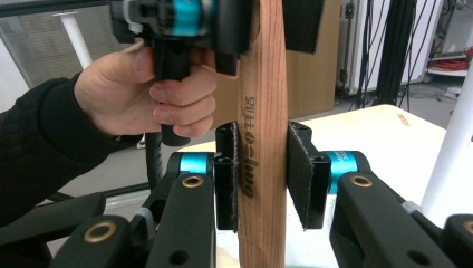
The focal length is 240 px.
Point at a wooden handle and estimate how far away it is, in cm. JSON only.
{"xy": [262, 112], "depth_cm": 9.1}
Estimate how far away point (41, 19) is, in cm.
189.1
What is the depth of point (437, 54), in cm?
240.8
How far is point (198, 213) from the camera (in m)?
0.058
